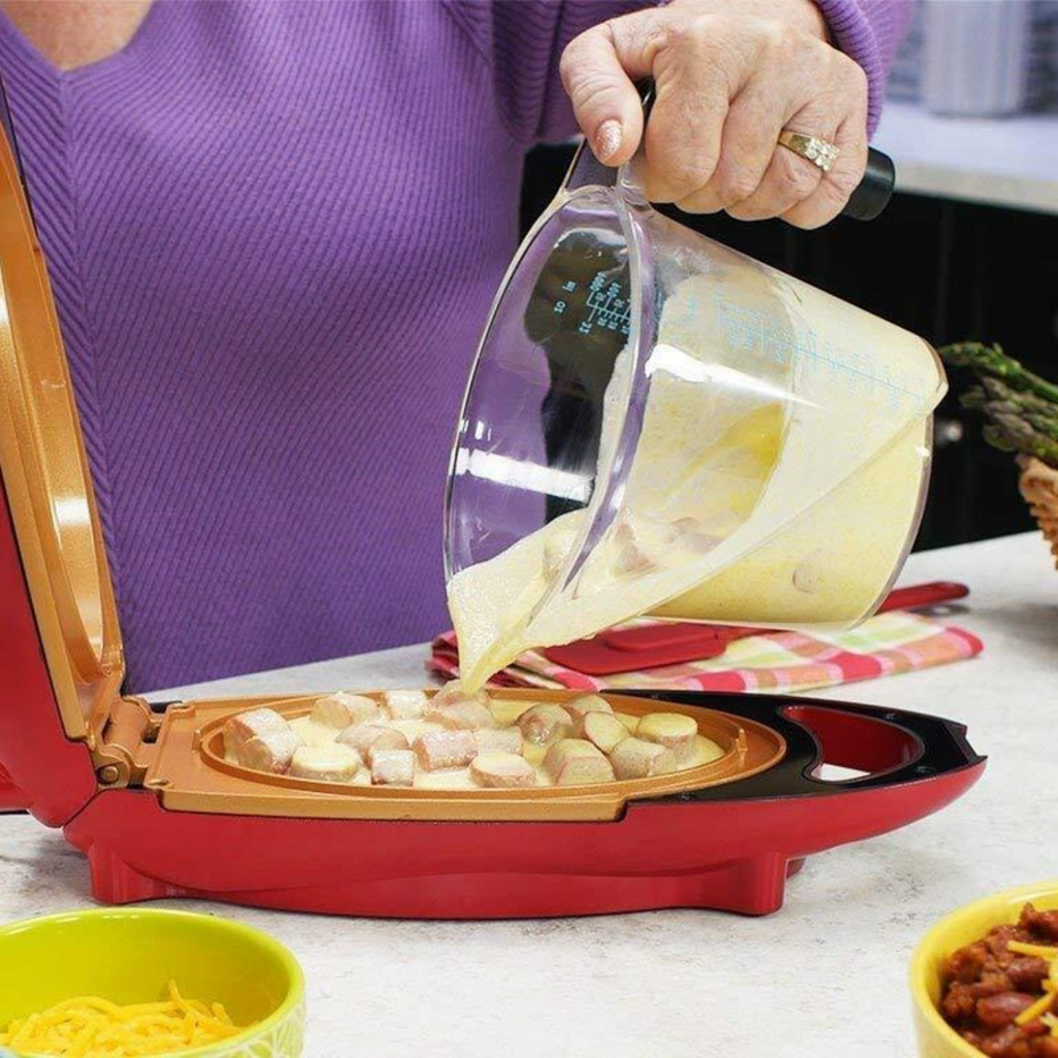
what is distance of the plaid napkin to the camera
a. 70.7 centimeters
b. 30.6 centimeters
c. 107.5 centimeters
d. 46.5 centimeters

c

How far does the diced red potato at (325, 763) lie from the point of view of this shot?
a. 86.6 centimeters
b. 154.2 centimeters

a

From the camera's point of view, is the gold ring on finger more than 40 centimeters away?
a. No
b. Yes

b

Tell me how far it is between the gold ring on finger at (811, 148) and the diced red potato at (325, 763).
a. 27.9 centimeters
b. 59.2 centimeters
c. 13.1 centimeters

a

quick q: the spot at pixel (349, 333) farther from cam than the spot at pixel (877, 443)?
a. Yes
b. No

a

For this image, is the potato piece with red skin at (372, 738) less than 200 centimeters away from the camera?
a. No
b. Yes

b

Which one's nearer, the spot at pixel (304, 173) or the clear glass measuring pitcher?
a. the spot at pixel (304, 173)
b. the clear glass measuring pitcher

b

What is the depth value of the spot at pixel (300, 869)?
a. 182.3 centimeters
b. 85.0 centimeters
c. 39.7 centimeters
d. 390.8 centimeters

b

